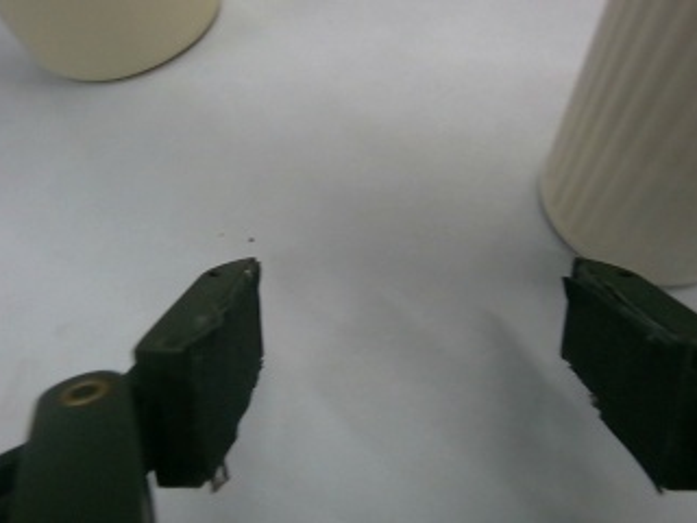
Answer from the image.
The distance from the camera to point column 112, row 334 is 13.2 cm.
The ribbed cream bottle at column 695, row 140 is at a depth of 8.4 cm.
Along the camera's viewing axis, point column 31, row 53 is 17.9 cm out.
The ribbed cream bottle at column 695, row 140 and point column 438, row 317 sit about 6.8 cm from each other.
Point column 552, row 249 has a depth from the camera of 12.9 cm.
